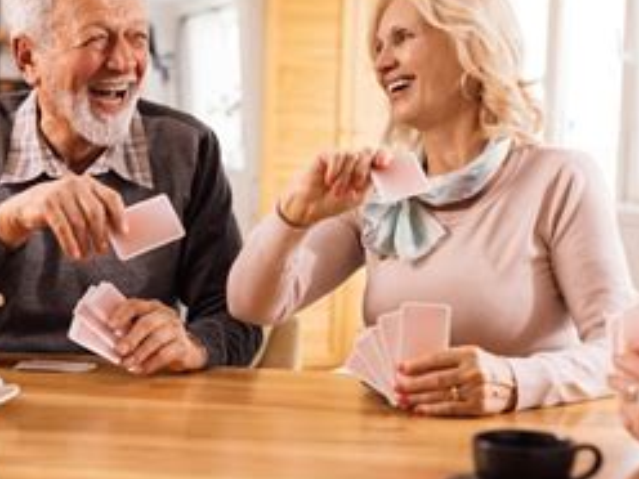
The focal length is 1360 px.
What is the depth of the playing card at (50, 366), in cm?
205.7
